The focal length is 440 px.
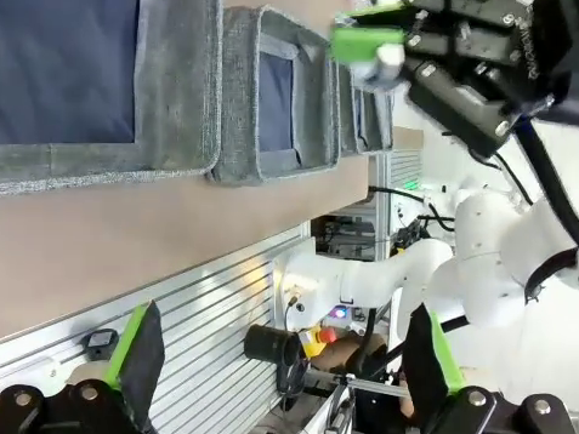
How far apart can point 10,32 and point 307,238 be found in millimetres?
973

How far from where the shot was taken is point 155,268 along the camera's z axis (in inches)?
19.07

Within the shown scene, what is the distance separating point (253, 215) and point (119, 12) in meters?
0.365

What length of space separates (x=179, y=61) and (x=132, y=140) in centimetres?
9.6

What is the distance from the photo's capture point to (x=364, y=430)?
2.525 meters

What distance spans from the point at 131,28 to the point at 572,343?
13.339 feet

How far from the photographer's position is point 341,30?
21.8 cm

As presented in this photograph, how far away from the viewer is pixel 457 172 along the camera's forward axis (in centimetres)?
315.2

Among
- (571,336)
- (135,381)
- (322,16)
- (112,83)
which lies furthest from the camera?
(571,336)

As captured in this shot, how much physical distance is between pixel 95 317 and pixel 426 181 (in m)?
2.947

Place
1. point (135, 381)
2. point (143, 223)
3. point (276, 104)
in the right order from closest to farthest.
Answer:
point (135, 381)
point (143, 223)
point (276, 104)

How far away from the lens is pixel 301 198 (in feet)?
2.689

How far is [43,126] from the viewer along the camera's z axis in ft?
1.081

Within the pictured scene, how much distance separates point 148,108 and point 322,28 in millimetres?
546

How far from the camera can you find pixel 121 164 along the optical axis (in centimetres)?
40.5

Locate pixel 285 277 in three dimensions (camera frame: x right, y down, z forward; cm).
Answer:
(-0.8, 14.5, 105.6)

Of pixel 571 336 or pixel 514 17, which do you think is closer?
pixel 514 17

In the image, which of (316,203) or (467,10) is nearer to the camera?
(467,10)

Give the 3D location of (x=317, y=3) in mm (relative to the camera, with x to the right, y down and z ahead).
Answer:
(62, -437, 828)

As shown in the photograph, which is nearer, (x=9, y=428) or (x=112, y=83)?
(x=9, y=428)

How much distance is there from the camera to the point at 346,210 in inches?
86.56

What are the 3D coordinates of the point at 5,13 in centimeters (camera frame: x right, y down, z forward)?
(-22.7, -16.4, 27.6)

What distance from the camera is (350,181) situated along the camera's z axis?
41.71 inches
